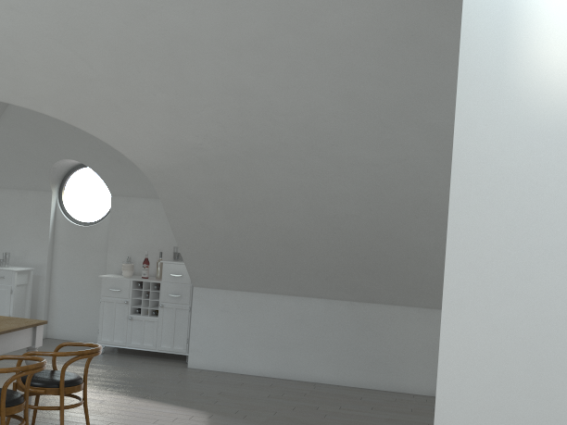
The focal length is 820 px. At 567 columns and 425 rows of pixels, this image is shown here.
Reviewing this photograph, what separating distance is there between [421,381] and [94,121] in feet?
14.1

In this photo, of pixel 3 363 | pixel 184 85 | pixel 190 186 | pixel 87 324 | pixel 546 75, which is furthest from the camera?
pixel 87 324

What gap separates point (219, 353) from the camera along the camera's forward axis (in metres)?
9.10

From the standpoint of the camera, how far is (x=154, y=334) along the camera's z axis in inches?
373

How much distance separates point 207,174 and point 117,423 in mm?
2328

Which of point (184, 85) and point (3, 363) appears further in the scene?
point (3, 363)

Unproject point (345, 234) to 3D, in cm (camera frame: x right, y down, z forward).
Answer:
(59, 21, 785)

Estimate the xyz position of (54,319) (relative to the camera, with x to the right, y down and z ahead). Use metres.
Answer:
(-2.93, 1.37, 10.41)

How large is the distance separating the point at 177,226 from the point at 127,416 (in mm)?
2115

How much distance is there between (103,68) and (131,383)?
3.25 metres

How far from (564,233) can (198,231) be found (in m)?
5.16

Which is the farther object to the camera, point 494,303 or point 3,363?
point 3,363

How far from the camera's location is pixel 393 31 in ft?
19.0

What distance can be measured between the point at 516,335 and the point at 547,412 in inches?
13.6

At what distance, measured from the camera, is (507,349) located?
3.57 m

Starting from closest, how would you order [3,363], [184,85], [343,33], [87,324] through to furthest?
[343,33]
[184,85]
[3,363]
[87,324]

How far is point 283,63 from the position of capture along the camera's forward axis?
20.4ft

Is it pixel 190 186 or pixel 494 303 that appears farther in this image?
pixel 190 186

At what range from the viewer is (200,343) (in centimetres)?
914

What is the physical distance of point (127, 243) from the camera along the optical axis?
398 inches

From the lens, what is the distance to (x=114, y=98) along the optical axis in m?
6.87

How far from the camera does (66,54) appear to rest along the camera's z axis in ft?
21.5

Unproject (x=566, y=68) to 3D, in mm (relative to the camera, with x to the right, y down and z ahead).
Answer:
(1206, -616, 3545)
